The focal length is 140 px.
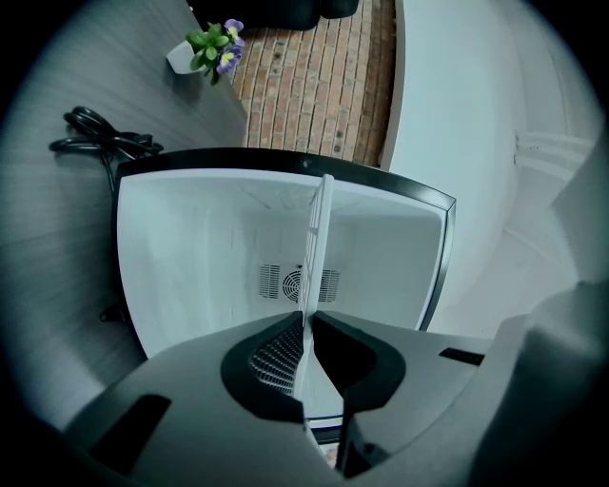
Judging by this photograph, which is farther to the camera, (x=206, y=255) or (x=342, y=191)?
(x=206, y=255)

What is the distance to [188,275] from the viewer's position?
0.893 feet

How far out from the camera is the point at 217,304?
336mm

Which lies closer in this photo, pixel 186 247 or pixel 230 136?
pixel 186 247

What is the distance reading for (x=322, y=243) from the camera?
0.098 meters

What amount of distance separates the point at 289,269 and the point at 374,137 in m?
0.734

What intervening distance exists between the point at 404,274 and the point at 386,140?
0.685m

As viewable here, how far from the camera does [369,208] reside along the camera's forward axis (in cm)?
18.1

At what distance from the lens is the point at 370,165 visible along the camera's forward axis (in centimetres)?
64.2

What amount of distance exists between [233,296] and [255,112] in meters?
0.764

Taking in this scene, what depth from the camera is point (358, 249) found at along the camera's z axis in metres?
0.326

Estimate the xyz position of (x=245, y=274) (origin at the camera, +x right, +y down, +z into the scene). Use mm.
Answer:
(-149, 79, 335)

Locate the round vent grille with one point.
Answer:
(297, 283)

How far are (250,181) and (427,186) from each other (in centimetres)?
18.6

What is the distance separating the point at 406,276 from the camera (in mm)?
172

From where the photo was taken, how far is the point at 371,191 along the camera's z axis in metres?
0.123

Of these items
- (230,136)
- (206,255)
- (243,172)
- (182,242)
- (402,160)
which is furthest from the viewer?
(402,160)

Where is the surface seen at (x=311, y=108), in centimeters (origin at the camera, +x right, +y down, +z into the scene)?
(2.9, -61.1, 51.6)
